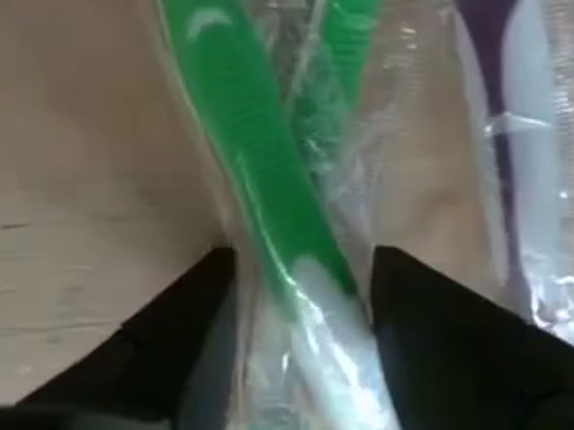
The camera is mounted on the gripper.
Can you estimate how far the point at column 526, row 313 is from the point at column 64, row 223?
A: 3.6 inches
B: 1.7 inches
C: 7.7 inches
A: 3.6 inches
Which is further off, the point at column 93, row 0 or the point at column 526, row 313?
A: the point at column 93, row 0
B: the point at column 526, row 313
B: the point at column 526, row 313
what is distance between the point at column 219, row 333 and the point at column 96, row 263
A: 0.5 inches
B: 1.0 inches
B: 1.0 inches
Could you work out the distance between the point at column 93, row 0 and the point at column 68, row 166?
0.9 inches.
